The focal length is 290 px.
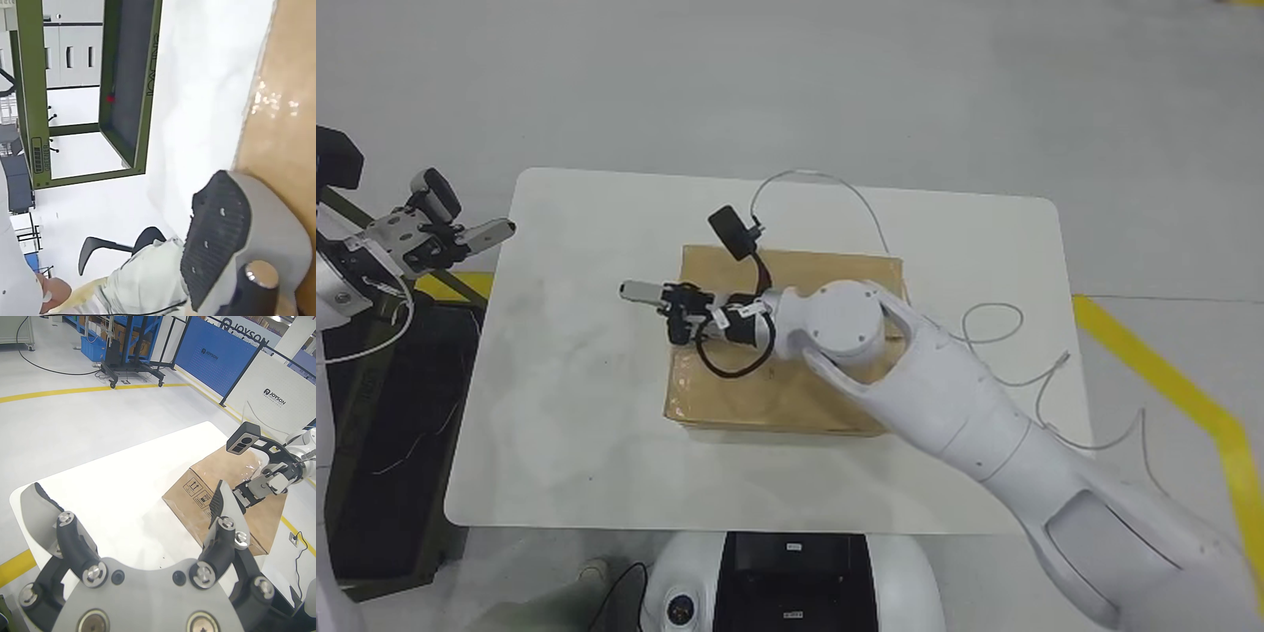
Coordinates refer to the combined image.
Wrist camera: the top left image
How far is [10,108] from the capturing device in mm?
5176

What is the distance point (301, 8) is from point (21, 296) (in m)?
0.475

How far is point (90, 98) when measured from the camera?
7.358 ft

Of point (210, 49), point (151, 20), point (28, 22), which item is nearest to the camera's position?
point (210, 49)

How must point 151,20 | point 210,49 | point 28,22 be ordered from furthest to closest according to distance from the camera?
point 151,20, point 28,22, point 210,49

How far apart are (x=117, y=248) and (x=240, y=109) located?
0.747 m

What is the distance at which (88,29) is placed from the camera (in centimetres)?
162.7

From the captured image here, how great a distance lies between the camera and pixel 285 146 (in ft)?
0.295

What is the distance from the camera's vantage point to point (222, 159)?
0.378 meters

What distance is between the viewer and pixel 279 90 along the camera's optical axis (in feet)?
0.290

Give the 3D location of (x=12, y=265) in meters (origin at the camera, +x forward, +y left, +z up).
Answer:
(0.395, 0.221, -0.164)

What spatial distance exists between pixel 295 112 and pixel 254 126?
0.60 inches

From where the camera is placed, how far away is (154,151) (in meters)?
0.540

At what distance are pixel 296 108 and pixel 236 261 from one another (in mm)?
44

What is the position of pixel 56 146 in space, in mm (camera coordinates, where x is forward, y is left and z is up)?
(3825, 1430, 160)

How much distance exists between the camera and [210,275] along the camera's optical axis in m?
0.087

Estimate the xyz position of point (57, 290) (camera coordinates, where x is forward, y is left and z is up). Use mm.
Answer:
(789, 298, -396)

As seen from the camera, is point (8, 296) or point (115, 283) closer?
point (8, 296)

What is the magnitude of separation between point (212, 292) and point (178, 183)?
0.399 meters

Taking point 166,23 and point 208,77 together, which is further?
point 166,23

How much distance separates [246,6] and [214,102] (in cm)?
10.7

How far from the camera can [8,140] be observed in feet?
16.426
